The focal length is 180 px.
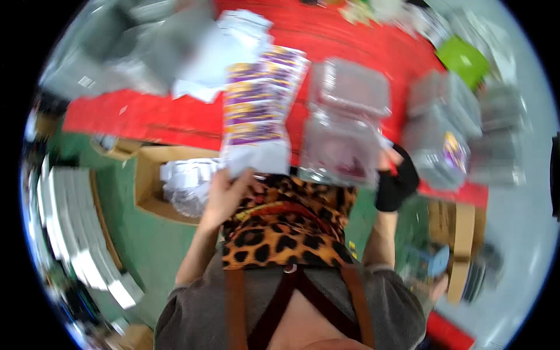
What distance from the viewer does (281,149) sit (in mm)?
316

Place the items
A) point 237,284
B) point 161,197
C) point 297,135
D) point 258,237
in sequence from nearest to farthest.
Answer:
point 237,284 < point 258,237 < point 297,135 < point 161,197

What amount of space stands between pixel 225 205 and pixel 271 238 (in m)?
0.098

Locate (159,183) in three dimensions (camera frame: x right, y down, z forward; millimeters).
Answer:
(-1067, 55, 1144)

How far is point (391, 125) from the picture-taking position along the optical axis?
0.462 metres

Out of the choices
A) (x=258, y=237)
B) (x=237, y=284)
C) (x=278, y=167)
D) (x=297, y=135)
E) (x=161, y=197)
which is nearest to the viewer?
(x=237, y=284)

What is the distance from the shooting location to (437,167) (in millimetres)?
338

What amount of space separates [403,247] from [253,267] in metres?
2.012

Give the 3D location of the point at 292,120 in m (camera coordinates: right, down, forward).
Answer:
(0.002, -0.137, 0.421)

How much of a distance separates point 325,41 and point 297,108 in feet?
0.862

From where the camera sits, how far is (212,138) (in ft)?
1.304

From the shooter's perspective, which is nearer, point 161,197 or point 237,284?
point 237,284

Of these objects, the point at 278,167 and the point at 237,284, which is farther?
the point at 278,167

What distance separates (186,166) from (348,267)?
126.9 cm

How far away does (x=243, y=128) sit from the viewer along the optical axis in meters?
0.338

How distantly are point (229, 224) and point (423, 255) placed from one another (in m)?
2.241

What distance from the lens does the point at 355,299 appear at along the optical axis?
177 mm

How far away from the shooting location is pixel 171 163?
1120mm

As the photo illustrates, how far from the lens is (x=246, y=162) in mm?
310

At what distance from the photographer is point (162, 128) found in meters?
0.366

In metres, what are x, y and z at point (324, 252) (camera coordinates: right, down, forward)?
(0.050, 0.117, 0.257)

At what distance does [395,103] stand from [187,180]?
1353 millimetres
